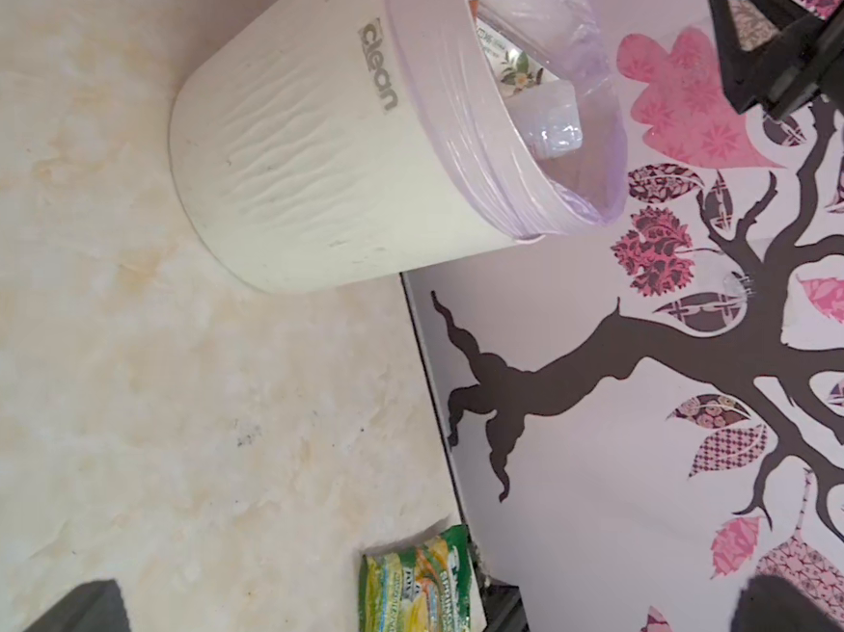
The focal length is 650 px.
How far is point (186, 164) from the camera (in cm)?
51.7
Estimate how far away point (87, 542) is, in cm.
41.1
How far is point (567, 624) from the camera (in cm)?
76.6
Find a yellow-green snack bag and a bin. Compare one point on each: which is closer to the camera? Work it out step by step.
Yellow-green snack bag: at (417, 621), depth: about 60.2 cm
Bin: at (291, 142), depth: about 44.5 cm
Compare the depths: 44.5 < 60.2
Closer: bin
